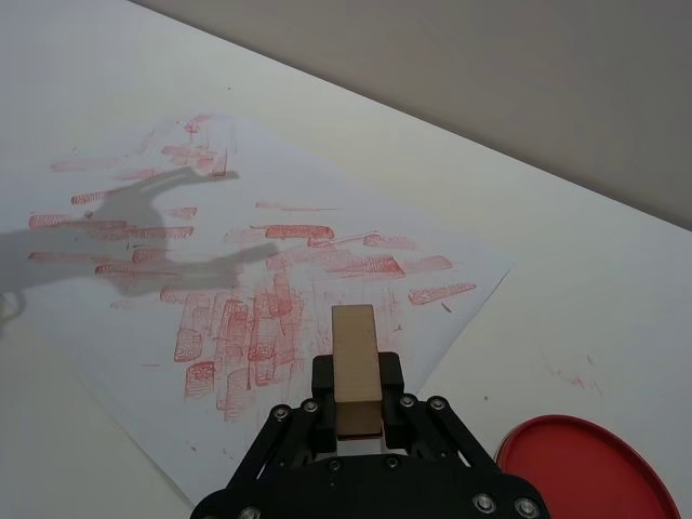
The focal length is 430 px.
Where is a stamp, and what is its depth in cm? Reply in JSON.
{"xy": [356, 358], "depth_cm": 16.0}
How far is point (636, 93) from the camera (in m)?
0.30
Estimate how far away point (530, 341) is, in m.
0.23
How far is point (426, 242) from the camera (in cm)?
27.3
